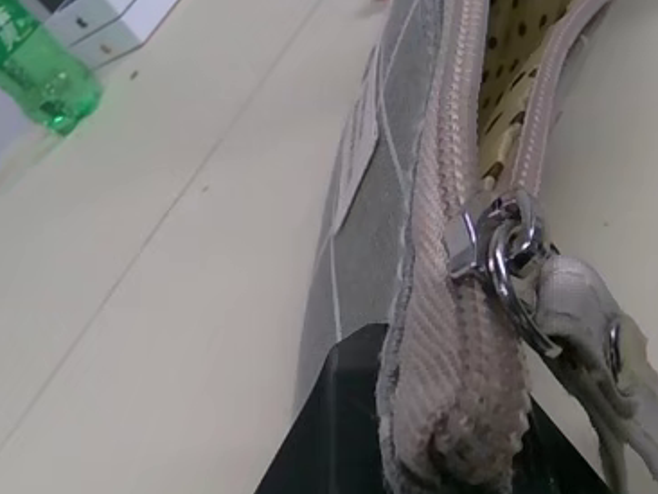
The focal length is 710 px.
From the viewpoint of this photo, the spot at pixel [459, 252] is 69 mm away.
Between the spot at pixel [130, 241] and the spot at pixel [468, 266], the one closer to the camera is the spot at pixel [468, 266].
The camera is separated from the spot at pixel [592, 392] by 73 mm.
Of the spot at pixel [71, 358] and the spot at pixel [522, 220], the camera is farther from the spot at pixel [71, 358].
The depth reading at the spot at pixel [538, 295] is 65 mm.
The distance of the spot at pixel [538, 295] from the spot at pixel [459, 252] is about 9 mm.
